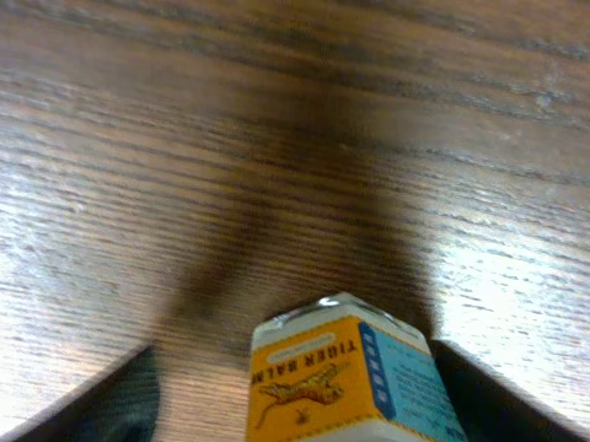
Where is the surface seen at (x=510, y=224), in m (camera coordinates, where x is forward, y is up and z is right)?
(0.079, -0.001, 0.043)

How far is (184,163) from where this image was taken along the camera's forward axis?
7.3cm

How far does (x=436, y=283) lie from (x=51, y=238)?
3.19 inches

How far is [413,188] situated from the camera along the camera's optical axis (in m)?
0.076

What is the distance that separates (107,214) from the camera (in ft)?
0.256

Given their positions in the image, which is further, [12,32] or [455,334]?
[455,334]

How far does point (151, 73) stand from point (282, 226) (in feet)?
0.116

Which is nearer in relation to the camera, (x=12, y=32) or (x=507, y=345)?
(x=12, y=32)

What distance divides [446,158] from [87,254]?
7.4cm

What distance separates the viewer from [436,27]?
6.3 centimetres

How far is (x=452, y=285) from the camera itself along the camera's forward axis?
8.7 centimetres

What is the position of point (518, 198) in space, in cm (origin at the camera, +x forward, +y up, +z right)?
(7.7, 0.4, 4.4)

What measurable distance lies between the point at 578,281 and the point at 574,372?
0.032m

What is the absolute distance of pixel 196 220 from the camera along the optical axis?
0.079m

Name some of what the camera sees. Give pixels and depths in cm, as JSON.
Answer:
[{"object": "small orange-and-blue Tiger Balm box", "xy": [342, 376], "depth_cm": 6.9}]

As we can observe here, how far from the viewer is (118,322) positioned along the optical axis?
0.091 m

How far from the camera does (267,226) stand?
7.9 cm
